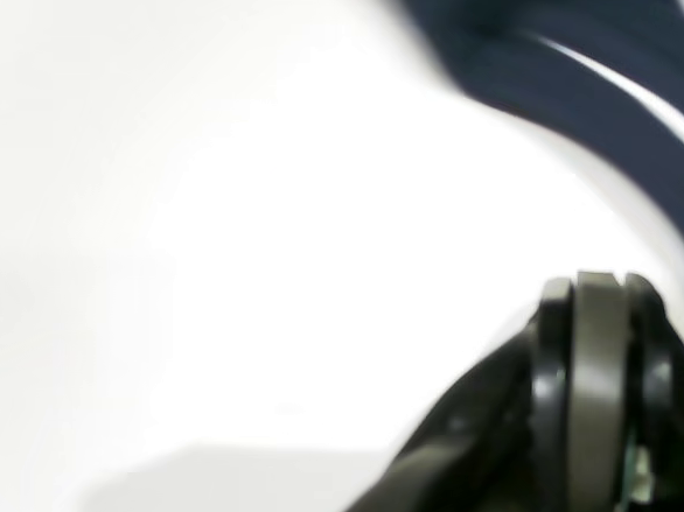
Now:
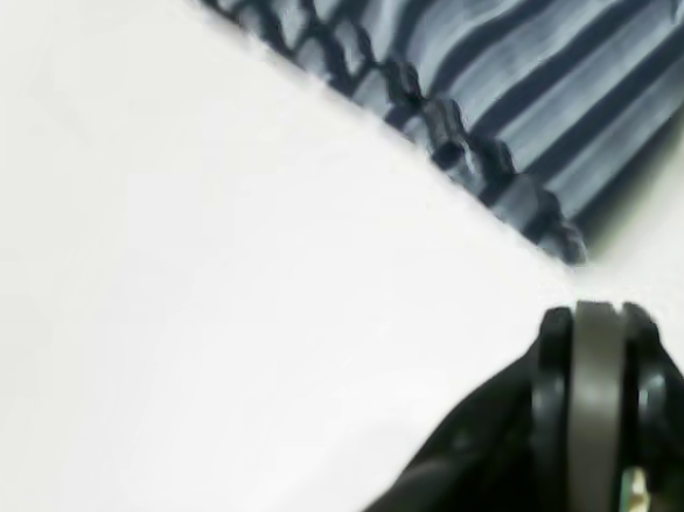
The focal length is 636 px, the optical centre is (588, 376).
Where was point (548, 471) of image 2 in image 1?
on the gripper
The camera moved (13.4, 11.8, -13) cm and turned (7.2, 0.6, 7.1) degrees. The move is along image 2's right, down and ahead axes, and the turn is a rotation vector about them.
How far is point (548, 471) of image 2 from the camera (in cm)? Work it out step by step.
Match in image 1: it moves with the camera, so can't triangulate
Depth ~ 9.6 cm
